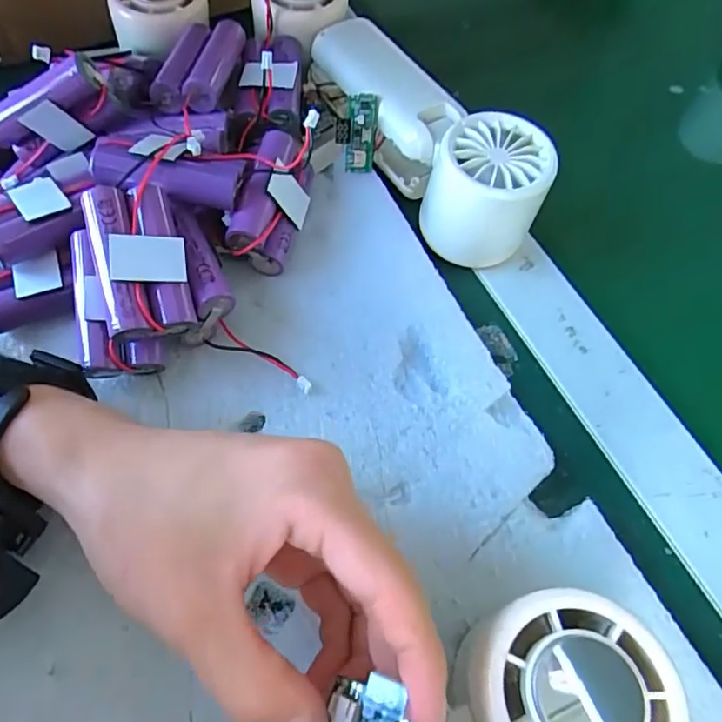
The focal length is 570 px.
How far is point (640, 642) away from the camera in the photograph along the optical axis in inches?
6.68

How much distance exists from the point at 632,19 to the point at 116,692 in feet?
6.182

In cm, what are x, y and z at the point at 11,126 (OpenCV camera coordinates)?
(-17.5, -11.7, 27.9)

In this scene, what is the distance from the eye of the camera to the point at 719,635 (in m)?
0.231

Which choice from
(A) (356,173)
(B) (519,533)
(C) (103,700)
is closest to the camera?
(C) (103,700)

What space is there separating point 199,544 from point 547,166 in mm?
223

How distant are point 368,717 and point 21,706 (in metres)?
0.129

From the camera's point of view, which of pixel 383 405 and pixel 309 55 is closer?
pixel 383 405

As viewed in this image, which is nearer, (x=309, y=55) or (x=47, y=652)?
(x=47, y=652)

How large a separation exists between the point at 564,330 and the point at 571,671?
0.568ft

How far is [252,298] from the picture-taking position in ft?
0.927

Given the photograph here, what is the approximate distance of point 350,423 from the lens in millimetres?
258

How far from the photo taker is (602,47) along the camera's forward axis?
1.694 meters

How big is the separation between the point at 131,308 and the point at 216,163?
0.279ft

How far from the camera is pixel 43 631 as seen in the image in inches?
8.16

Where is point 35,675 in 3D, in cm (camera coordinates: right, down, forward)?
(-11.8, 11.4, 19.9)

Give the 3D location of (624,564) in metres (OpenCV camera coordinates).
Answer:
(0.102, 0.080, 0.230)

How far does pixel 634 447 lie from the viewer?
0.876ft

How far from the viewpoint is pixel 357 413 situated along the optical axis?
0.260 m

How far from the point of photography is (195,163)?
10.33 inches

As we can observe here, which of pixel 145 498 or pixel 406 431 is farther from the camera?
pixel 406 431

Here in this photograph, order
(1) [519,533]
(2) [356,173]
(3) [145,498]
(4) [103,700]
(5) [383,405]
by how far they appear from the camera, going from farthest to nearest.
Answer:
1. (2) [356,173]
2. (5) [383,405]
3. (1) [519,533]
4. (4) [103,700]
5. (3) [145,498]

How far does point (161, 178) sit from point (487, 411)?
179 millimetres
